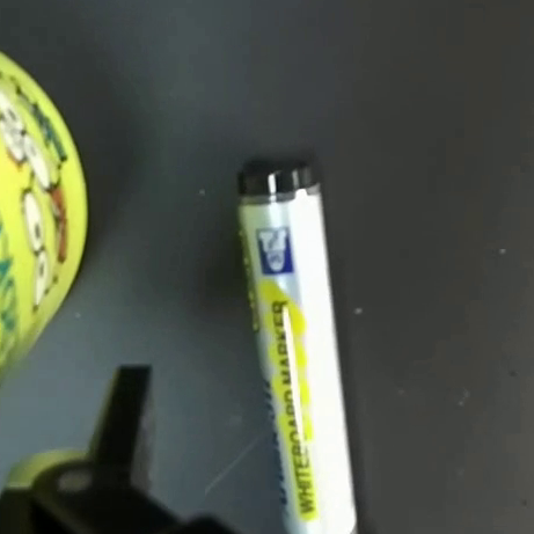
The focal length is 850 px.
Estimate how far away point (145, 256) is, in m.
0.205
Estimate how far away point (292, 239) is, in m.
0.185
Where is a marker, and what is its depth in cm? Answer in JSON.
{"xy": [283, 229], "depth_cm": 18.5}
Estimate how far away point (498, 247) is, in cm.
20.3
